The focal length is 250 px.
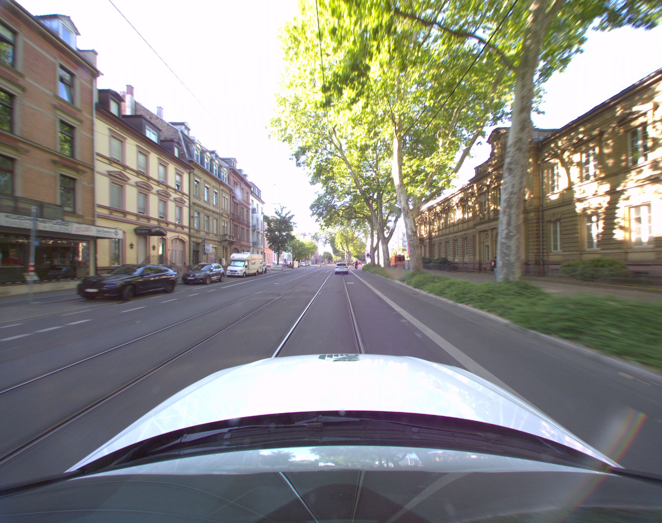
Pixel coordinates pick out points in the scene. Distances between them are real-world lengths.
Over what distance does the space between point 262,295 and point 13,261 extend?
61.5 feet

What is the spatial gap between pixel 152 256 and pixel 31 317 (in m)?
15.7

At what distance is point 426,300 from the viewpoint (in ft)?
31.8

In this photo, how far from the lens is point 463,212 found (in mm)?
31439

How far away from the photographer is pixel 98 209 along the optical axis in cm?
1733

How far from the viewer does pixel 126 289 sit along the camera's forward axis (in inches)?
458

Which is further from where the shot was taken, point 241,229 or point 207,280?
point 241,229

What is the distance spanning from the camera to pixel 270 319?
6.57m

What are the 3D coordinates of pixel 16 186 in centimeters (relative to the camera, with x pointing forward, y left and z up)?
(1285, 1655, 375)

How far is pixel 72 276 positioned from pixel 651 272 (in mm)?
33360

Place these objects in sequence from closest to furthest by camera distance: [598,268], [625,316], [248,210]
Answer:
[625,316] < [598,268] < [248,210]

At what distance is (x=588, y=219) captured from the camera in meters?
16.3

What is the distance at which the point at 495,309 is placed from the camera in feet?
23.0

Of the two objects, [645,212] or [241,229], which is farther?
[241,229]

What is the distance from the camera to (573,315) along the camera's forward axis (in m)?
4.71

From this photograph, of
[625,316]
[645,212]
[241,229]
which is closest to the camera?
[625,316]

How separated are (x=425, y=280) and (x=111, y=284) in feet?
50.1

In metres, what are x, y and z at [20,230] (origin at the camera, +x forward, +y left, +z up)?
(12.89, 16.39, 1.53)

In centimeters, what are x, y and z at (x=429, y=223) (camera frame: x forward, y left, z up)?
(4146, -1578, 608)

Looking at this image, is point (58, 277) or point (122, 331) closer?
point (122, 331)

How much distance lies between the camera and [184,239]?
89.0 ft

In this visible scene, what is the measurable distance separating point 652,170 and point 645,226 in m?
3.59

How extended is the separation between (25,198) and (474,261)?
3569 cm
